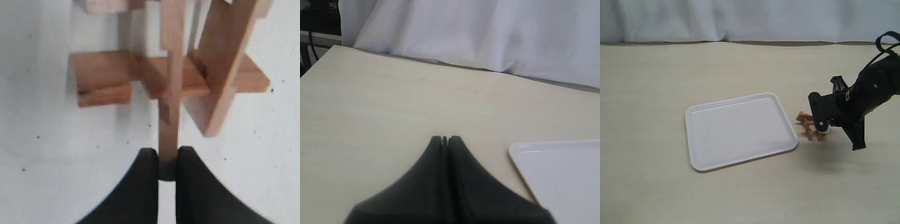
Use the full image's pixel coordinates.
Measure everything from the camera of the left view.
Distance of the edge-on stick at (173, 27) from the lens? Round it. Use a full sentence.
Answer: From where the picture was taken, the edge-on stick at (173, 27) is about 10 cm away.
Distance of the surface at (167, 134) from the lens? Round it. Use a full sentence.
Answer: From where the picture was taken, the surface at (167, 134) is about 11 cm away.
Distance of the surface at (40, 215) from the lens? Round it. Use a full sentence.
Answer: From where the picture was taken, the surface at (40, 215) is about 16 cm away.
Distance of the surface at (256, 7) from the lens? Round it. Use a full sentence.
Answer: From where the picture was taken, the surface at (256, 7) is about 10 cm away.
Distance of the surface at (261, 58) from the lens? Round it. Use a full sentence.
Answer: From where the picture was taken, the surface at (261, 58) is about 16 cm away.
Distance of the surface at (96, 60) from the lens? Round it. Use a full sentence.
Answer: From where the picture was taken, the surface at (96, 60) is about 13 cm away.
